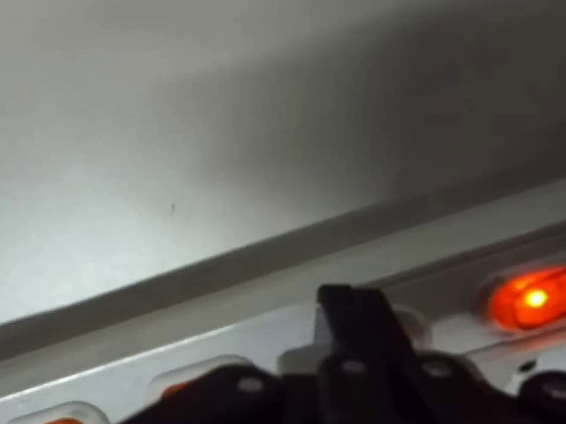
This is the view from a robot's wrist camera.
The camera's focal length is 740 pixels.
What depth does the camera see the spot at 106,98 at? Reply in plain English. The estimated depth of the spot at 106,98 from the camera is 198 millimeters.
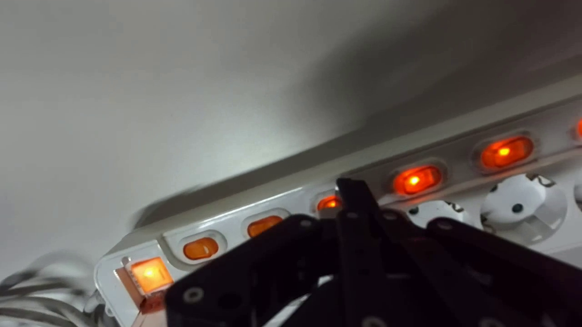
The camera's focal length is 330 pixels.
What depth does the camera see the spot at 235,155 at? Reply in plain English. The estimated depth of the spot at 235,155 from the camera is 213 millimeters.
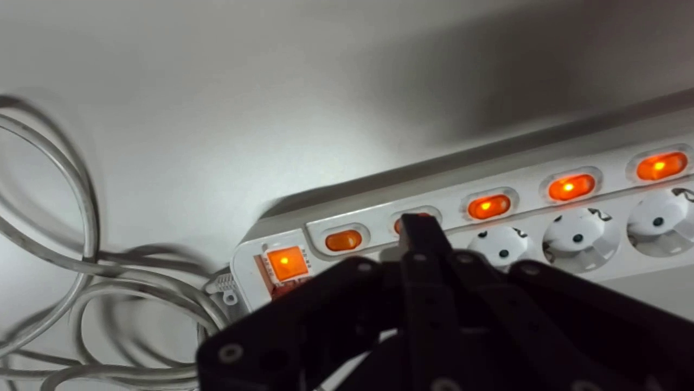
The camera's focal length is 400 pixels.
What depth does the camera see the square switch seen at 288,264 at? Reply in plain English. The estimated depth of the square switch seen at 288,264 from the camera is 242 millimeters.
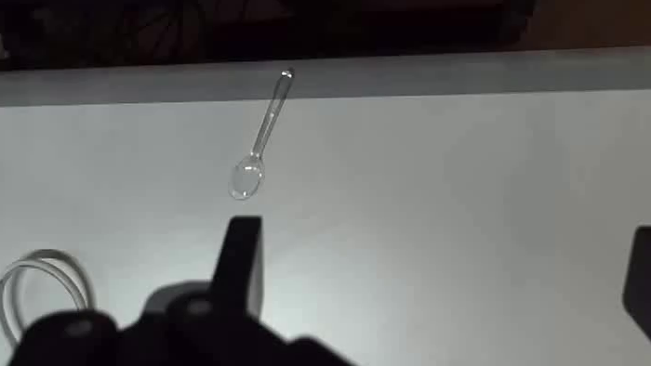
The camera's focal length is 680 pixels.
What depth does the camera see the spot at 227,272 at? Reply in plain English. The estimated depth of the spot at 227,272 from the camera is 131 millimeters.
